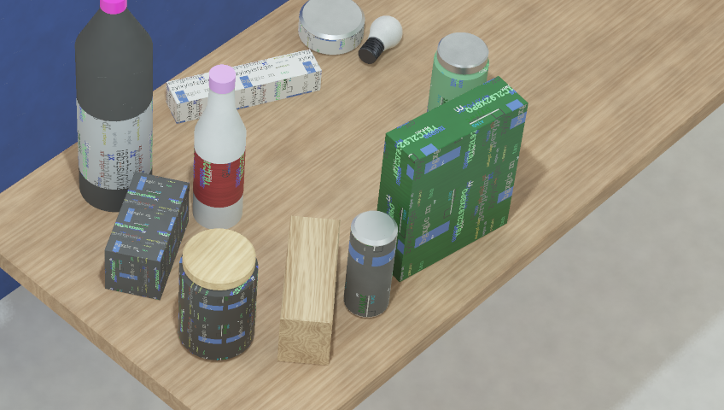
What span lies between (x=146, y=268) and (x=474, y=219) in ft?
1.296

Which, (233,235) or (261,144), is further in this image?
(261,144)

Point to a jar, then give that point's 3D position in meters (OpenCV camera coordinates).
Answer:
[217, 294], at (-0.158, 0.098, 2.453)

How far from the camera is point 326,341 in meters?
2.516

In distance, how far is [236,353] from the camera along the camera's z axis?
8.324 ft

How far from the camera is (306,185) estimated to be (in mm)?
2734

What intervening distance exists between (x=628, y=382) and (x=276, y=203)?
3.156 ft

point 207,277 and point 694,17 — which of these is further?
point 694,17

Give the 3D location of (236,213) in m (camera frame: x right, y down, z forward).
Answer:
(-0.150, 0.011, 2.669)

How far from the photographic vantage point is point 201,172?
261.2cm

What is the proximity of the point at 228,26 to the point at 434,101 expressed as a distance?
0.863 m

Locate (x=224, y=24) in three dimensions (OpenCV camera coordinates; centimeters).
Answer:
(-21.8, -28.5, 354.6)

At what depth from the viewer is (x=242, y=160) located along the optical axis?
261.2cm

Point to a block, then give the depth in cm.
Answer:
(308, 290), 252.0 cm

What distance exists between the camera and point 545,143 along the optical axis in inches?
110.68

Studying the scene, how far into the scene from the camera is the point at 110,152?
2606 mm

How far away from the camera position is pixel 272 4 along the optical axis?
362.7 centimetres

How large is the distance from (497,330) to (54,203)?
3.411 feet
